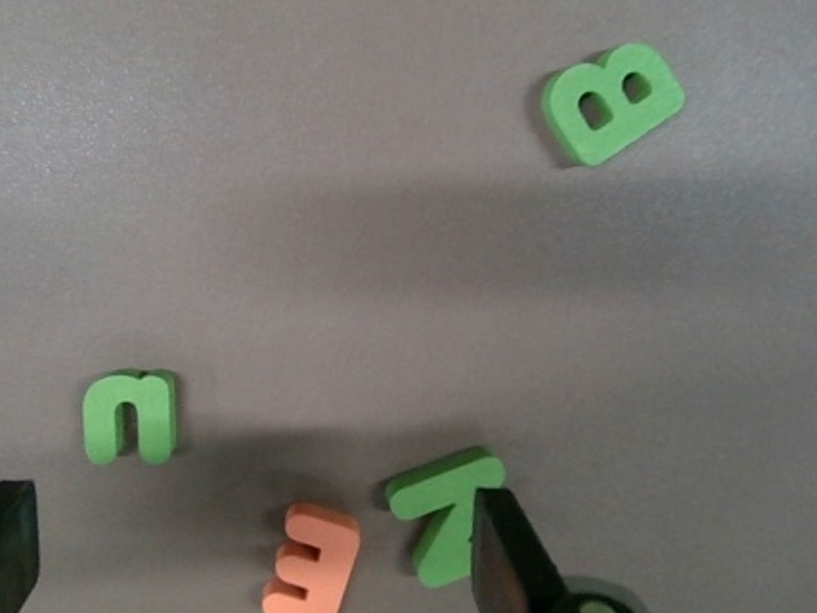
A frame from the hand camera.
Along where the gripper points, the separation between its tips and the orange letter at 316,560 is 34 millimetres.
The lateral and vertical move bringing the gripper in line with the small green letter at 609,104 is 88 millimetres right and 95 millimetres up.
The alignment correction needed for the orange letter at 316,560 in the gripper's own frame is 14 millimetres right and 27 millimetres down.
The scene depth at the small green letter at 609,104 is 188 millimetres.
